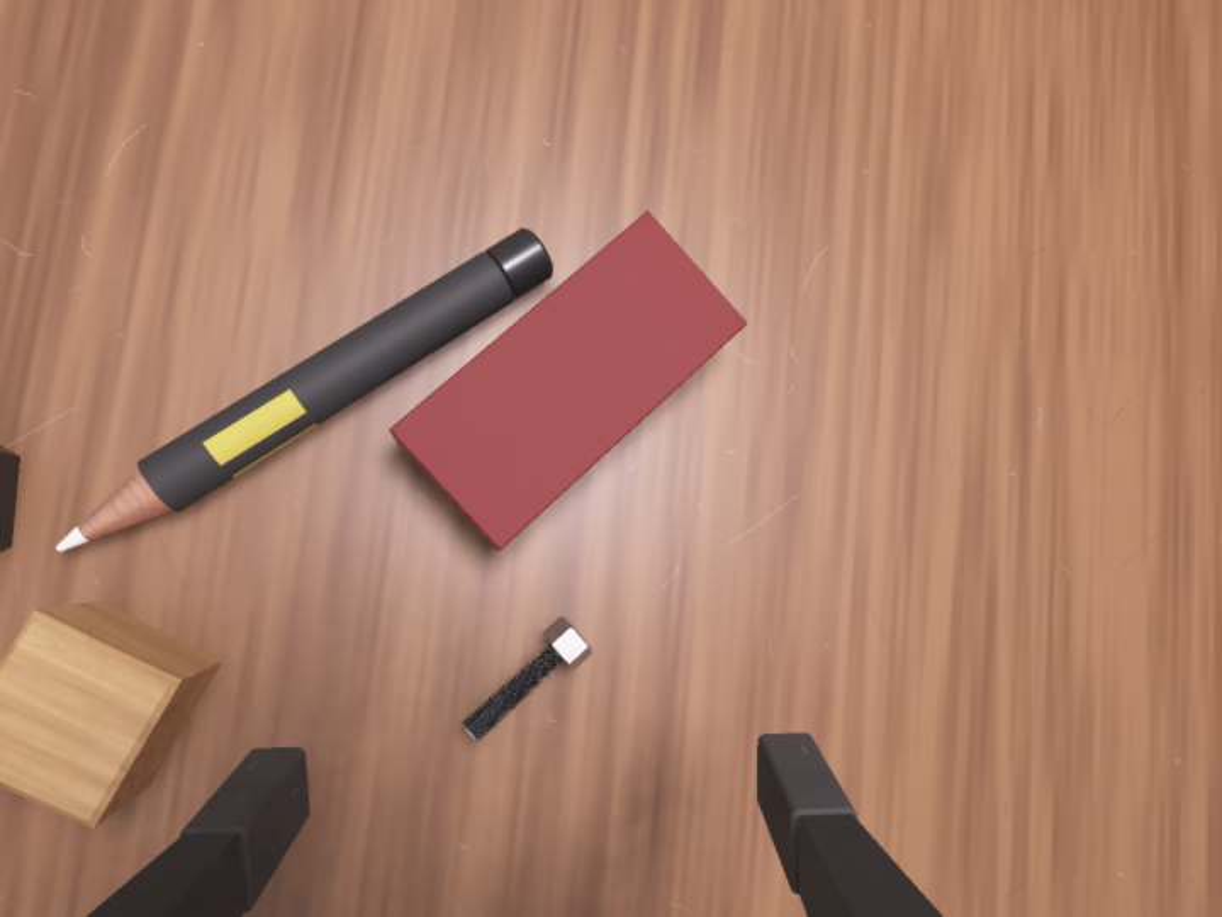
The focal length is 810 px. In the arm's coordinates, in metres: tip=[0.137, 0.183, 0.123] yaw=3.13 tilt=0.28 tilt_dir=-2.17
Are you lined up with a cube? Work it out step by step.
Cube: pixel (94, 707)
Going straight down, the gripper lands at: (514, 708)
Error right in the image ≈ -0.073 m
Error up in the image ≈ 0.009 m
Image right, in the arm's axes = (cos(yaw), sin(yaw)) = (cos(3.13), sin(3.13)) = (-1.000, 0.012)
Image up, in the arm's axes = (-sin(yaw), cos(yaw)) = (-0.012, -1.000)
Move = error right × image right + error up × image up = -0.073 × (-1.000, 0.012) + 0.009 × (-0.012, -1.000) = (0.073, -0.010) m
Target = tip + move = (0.137, 0.183) + (0.073, -0.010) = (0.210, 0.173) m
Length of the move = √(0.073² + (-0.010)²) = 0.074 m
Lined up (within 0.02 m)? 0.074 ≥ 0.02, so no
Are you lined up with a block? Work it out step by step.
Block: pixel (567, 381)
Going straight down, the gripper lands at: (514, 708)
Error right in the image ≈ 0.010 m
Error up in the image ≈ 0.068 m
Image right, in the arm's axes = (cos(yaw), sin(yaw)) = (cos(3.13), sin(3.13)) = (-1.000, 0.012)
Image up, in the arm's axes = (-sin(yaw), cos(yaw)) = (-0.012, -1.000)
Move = error right × image right + error up × image up = 0.010 × (-1.000, 0.012) + 0.068 × (-0.012, -1.000) = (-0.011, -0.068) m
Target = tip + move = (0.137, 0.183) + (-0.011, -0.068) = (0.126, 0.115) m
Length of the move = √((-0.011)² + (-0.068)²) = 0.069 m
Lined up (within 0.02 m)? 0.069 ≥ 0.02, so no
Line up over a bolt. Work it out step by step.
Bolt: pixel (530, 678)
Going straight down, the gripper lands at: (514, 708)
Error right in the image ≈ 0.003 m
Error up in the image ≈ 0.007 m
Image right, in the arm's axes = (cos(yaw), sin(yaw)) = (cos(3.13), sin(3.13)) = (-1.000, 0.012)
Image up, in the arm's axes = (-sin(yaw), cos(yaw)) = (-0.012, -1.000)
Move = error right × image right + error up × image up = 0.003 × (-1.000, 0.012) + 0.007 × (-0.012, -1.000) = (-0.003, -0.007) m
Target = tip + move = (0.137, 0.183) + (-0.003, -0.007) = (0.134, 0.176) m
Length of the move = √((-0.003)² + (-0.007)²) = 0.008 m
Lined up already (within 0.02 m)? 0.008 < 0.02, so yes
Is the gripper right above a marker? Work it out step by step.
Marker: pixel (319, 386)
Going straight down, the gripper lands at: (514, 708)
Error right in the image ≈ -0.040 m
Error up in the image ≈ 0.069 m
Image right, in the arm's axes = (cos(yaw), sin(yaw)) = (cos(3.13), sin(3.13)) = (-1.000, 0.012)
Image up, in the arm's axes = (-sin(yaw), cos(yaw)) = (-0.012, -1.000)
Move = error right × image right + error up × image up = -0.040 × (-1.000, 0.012) + 0.069 × (-0.012, -1.000) = (0.039, -0.069) m
Target = tip + move = (0.137, 0.183) + (0.039, -0.069) = (0.176, 0.114) m
Length of the move = √(0.039² + (-0.069)²) = 0.079 m
Lined up (within 0.02 m)? 0.079 ≥ 0.02, so no
